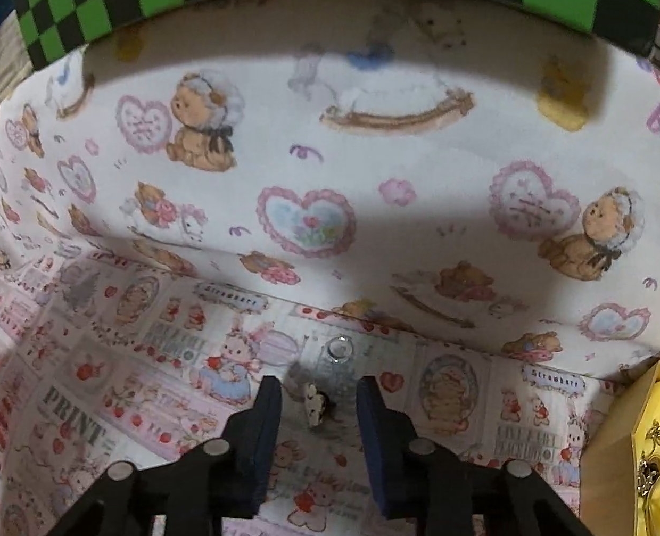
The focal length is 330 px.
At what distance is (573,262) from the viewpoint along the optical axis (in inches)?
3.38

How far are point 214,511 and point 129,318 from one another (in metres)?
0.137

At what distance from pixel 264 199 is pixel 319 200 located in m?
0.020

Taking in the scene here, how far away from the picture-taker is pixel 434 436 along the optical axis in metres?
0.116

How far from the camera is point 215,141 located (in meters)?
0.098

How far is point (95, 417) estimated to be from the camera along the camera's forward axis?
0.370 ft

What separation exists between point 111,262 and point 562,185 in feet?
0.812

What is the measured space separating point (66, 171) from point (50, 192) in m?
0.045

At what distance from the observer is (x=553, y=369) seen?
0.132m

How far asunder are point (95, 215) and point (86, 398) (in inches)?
3.94

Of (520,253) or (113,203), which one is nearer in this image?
(520,253)

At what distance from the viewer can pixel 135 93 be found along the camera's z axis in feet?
0.292

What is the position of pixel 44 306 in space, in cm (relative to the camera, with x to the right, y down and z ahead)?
(-20.2, 2.1, 16.4)

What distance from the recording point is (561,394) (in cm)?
12.2

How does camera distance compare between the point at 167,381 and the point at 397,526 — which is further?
the point at 167,381

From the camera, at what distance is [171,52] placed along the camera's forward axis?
7.6 centimetres

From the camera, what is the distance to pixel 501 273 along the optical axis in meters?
0.100

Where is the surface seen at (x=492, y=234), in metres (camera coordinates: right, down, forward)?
(0.050, -0.011, 0.092)

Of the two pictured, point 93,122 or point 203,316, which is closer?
point 93,122

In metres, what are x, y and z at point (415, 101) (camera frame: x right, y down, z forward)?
(0.021, -0.042, 0.072)

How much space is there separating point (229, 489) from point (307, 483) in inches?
2.19
